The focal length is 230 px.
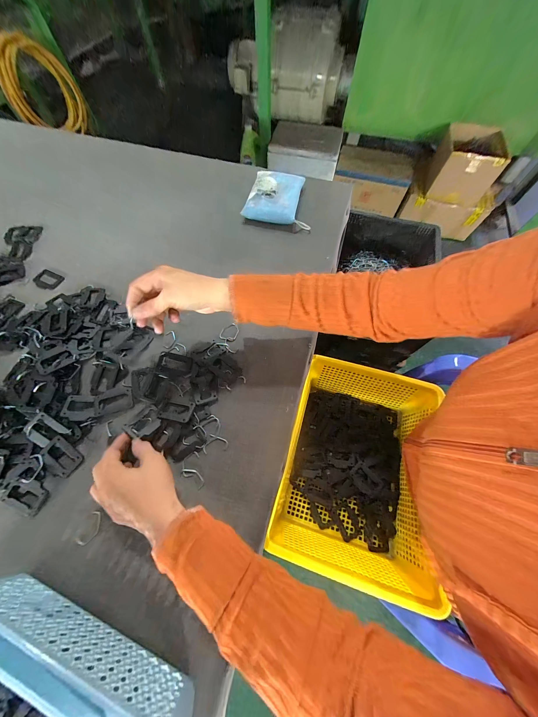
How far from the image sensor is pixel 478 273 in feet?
0.656

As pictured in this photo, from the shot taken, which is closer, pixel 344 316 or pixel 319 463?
pixel 344 316

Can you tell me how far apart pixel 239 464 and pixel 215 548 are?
107 millimetres

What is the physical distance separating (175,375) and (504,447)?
379 millimetres

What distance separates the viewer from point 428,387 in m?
0.399

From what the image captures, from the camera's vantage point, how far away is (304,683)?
0.559ft

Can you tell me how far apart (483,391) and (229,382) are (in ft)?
0.985

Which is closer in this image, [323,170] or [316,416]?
[316,416]

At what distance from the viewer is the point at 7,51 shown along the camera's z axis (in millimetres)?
1048

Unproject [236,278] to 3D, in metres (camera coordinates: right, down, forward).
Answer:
(-0.041, -0.101, 0.294)

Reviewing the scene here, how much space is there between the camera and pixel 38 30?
1193 mm

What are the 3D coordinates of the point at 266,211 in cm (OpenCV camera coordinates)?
(-0.6, -32.5, 51.1)

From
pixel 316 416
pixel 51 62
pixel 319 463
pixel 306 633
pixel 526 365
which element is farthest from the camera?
pixel 51 62

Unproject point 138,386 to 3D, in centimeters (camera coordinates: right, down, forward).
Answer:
(-20.5, 4.4, 36.3)

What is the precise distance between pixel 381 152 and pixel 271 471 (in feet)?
6.745

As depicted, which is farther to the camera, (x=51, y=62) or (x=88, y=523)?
(x=51, y=62)

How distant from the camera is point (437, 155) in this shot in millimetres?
1368

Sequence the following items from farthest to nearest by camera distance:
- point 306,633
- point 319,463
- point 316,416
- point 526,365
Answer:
point 316,416 → point 319,463 → point 306,633 → point 526,365

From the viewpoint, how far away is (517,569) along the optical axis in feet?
0.468

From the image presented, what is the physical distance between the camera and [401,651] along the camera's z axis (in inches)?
7.12

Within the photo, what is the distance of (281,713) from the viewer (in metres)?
0.169

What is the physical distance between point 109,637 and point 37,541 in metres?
0.142

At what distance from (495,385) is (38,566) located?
512mm
